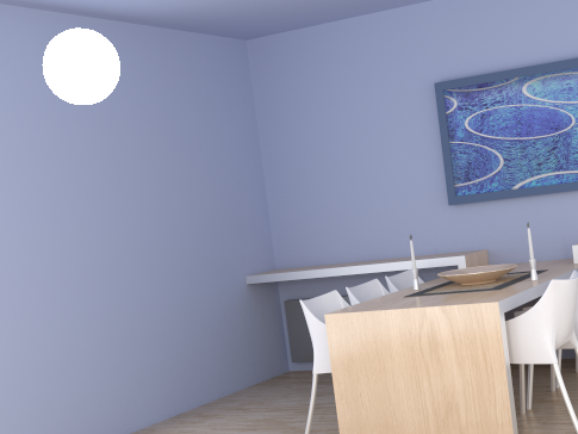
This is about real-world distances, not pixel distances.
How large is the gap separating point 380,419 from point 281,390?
2.20 m

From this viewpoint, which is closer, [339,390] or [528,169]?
[339,390]

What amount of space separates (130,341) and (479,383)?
261cm

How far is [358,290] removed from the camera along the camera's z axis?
674 cm

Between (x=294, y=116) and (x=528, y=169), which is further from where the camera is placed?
(x=294, y=116)

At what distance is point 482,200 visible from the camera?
300 inches

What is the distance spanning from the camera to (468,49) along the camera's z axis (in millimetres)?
7671

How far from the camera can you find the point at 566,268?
6.60 metres

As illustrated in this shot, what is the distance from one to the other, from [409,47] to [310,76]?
0.86 m

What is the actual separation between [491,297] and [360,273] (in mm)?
2305

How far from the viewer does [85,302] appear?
21.8 ft

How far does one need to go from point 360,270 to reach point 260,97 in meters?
1.77

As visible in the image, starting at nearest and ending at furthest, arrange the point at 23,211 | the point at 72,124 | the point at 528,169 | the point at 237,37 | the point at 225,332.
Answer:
the point at 23,211
the point at 72,124
the point at 528,169
the point at 225,332
the point at 237,37

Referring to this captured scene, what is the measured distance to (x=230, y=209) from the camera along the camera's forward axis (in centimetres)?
815

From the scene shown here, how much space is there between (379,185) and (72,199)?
2.50 m

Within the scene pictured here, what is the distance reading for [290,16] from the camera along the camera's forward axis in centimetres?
777

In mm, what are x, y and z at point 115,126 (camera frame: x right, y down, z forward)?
(-1138, -587, 7092)

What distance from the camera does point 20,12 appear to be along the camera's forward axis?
255 inches

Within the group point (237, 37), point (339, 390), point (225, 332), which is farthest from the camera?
point (237, 37)

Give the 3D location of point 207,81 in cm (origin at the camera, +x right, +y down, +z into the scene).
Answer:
(-60, -101, 808)

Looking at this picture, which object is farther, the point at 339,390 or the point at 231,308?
the point at 231,308

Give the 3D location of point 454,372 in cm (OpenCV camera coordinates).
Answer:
(85, 80, 538)

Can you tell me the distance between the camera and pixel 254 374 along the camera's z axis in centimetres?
818
